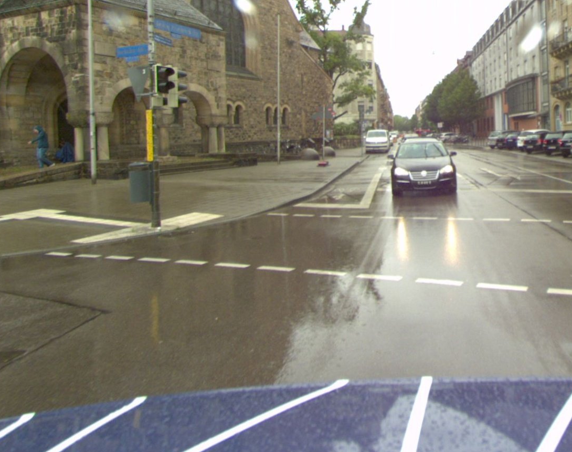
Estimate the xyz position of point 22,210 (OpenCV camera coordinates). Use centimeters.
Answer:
(-614, -57, 1450)

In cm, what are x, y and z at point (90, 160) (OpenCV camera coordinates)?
(-586, -226, 1775)

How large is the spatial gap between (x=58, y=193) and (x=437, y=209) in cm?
1202

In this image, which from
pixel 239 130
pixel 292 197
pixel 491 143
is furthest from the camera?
pixel 491 143

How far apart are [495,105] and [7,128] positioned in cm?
6385

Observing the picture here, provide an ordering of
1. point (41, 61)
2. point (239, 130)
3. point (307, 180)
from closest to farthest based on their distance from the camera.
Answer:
point (307, 180), point (41, 61), point (239, 130)

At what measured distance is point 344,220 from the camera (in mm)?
10380

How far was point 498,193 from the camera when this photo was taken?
12.0 meters

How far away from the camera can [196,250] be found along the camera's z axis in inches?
351

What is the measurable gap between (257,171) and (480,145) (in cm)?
3207

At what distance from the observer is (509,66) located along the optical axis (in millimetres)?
57274

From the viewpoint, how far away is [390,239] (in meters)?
8.08

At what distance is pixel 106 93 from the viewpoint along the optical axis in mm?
20482

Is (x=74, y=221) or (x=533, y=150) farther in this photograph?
(x=533, y=150)

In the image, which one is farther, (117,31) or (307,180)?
(117,31)

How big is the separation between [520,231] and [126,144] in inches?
937

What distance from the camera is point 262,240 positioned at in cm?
909

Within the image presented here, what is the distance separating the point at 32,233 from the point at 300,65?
32.7m

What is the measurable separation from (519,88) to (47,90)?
45.8 meters

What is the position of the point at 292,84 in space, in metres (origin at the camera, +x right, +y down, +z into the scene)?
(0.69, -11.71, 40.28)

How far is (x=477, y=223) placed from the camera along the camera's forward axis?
28.0 ft

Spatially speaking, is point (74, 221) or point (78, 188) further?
point (78, 188)

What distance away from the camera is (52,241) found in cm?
1067
